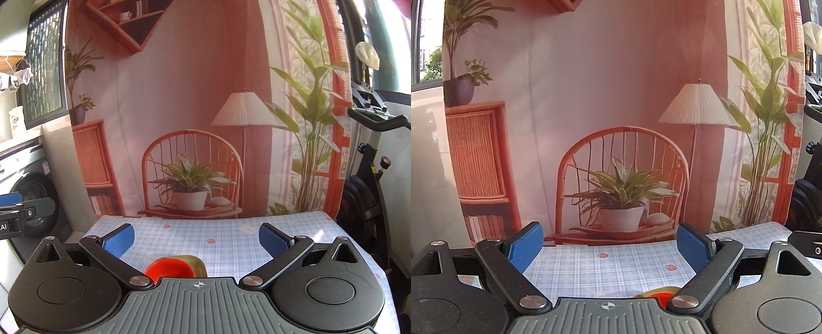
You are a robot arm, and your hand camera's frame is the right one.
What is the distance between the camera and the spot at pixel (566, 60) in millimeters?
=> 670 millimetres
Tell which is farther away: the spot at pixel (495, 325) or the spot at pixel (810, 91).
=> The spot at pixel (810, 91)
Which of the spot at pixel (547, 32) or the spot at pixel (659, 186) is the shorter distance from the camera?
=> The spot at pixel (547, 32)
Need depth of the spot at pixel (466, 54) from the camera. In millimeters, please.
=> 620 millimetres
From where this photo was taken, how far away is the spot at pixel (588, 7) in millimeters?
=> 630 millimetres
